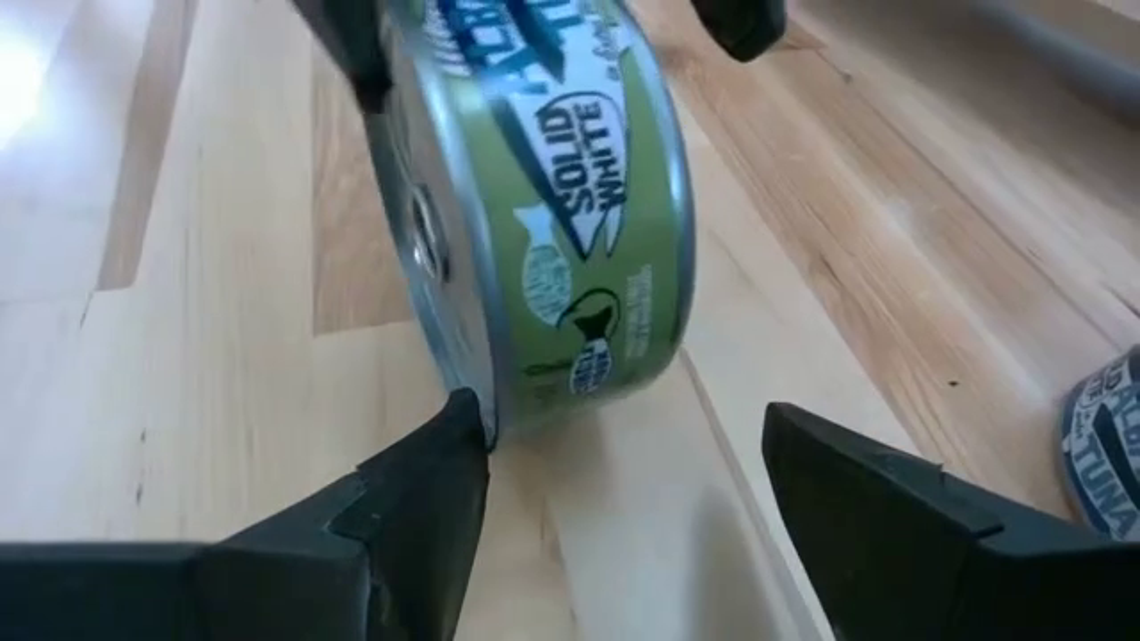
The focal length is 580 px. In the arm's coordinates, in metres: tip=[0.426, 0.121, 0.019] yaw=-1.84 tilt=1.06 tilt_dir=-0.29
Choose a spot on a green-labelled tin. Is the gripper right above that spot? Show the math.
Green-labelled tin: at (528, 148)
Spot straight below the gripper: (635, 422)
Offset right in the picture: about -0.019 m
Offset up in the picture: about 0.005 m
Picture right, in the arm's axes = (cos(yaw), sin(yaw)) = (cos(-1.84), sin(-1.84)) = (-0.266, -0.964)
Picture up, in the arm's axes = (-sin(yaw), cos(yaw)) = (0.964, -0.266)
Move = offset right * picture right + offset up * picture up = -0.019 * (-0.266, -0.964) + 0.005 * (0.964, -0.266) = (0.010, 0.017) m
New position = tip + move = (0.426, 0.121) + (0.010, 0.017) = (0.436, 0.138) m
Length of the move = sqrt(0.010^2 + 0.017^2) = 0.01972 m
Lined up (within 0.02 m)? 0.01972 < 0.02, so yes
